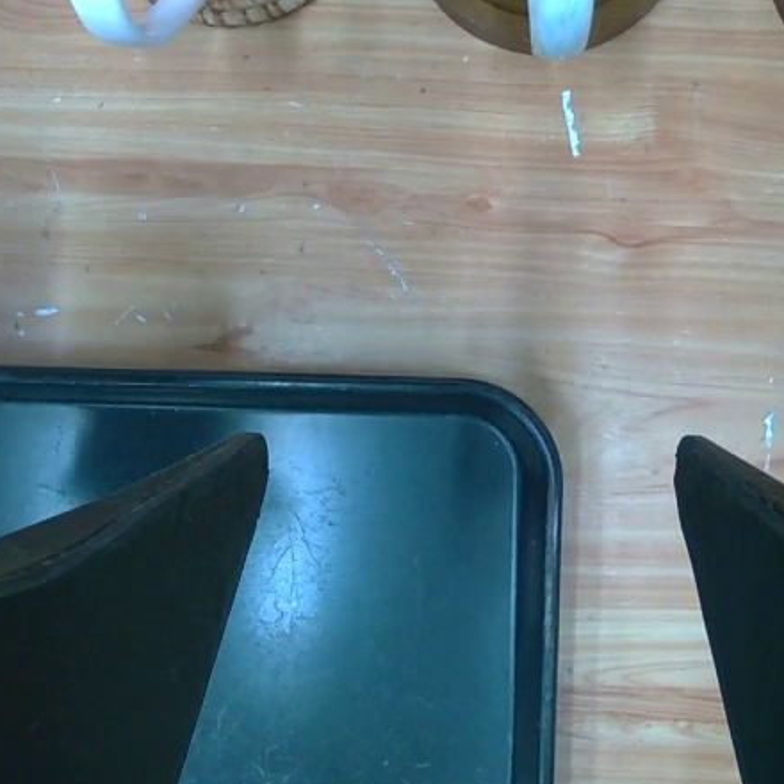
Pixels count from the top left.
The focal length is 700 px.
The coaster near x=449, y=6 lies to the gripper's left.
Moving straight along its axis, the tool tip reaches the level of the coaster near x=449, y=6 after 19.0 cm.
